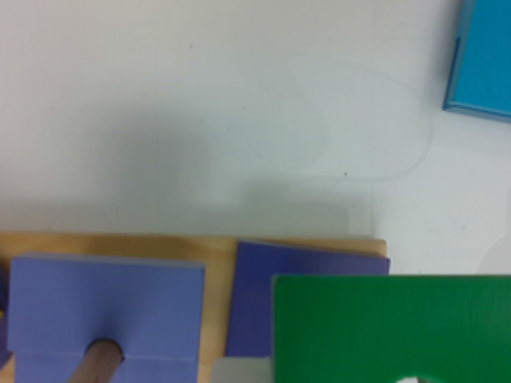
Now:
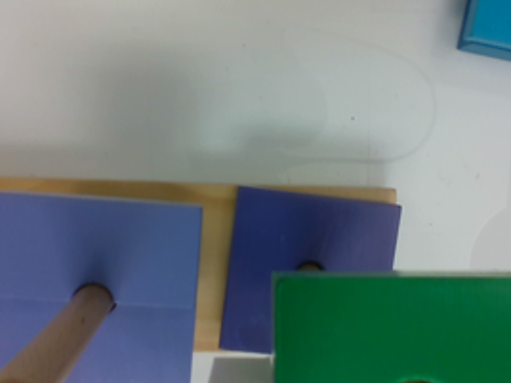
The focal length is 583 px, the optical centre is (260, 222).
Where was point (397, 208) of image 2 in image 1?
[386, 261]
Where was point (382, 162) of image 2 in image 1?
[373, 215]
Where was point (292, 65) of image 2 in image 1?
[289, 126]
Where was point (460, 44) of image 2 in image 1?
[445, 106]
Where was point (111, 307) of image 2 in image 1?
[121, 359]
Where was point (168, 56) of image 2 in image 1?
[175, 118]
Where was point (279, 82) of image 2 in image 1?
[277, 142]
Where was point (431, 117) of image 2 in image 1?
[419, 172]
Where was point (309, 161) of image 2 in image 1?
[305, 213]
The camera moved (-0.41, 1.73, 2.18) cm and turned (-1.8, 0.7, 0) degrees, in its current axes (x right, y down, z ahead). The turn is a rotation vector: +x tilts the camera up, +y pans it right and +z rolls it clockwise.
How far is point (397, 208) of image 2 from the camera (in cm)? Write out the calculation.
Same point in image 1: (386, 261)
Lens distortion: small
With the camera's turn undone = (386, 261) rotated by (1.8, -0.7, 0) degrees = (378, 243)
Parallax in y = 243 − 208 = 35 px
Pixels from centre = 243 − 222 = 21 px
Depth = (focal length × move down − pixels from centre × move ahead) ÷ parallax = (583 × 1.73 − 21 × 2.18) ÷ 35 = (1008.59 − 45.78) ÷ 35 = 962.81 ÷ 35 = 27.5 cm
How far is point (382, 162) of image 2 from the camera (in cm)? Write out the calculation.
Same point in image 1: (373, 215)
Lens distortion: small
With the camera's turn undone = (373, 215) rotated by (1.8, -0.7, 0) degrees = (366, 197)
Parallax in y = 197 − 162 = 35 px
Pixels from centre = 197 − 222 = -25 px
Depth = (focal length × move down − pixels from centre × move ahead) ÷ parallax = (583 × 1.73 − (-25) × 2.18) ÷ 35 = (1008.59 − (-54.5)) ÷ 35 = 1063.09 ÷ 35 = 30.4 cm
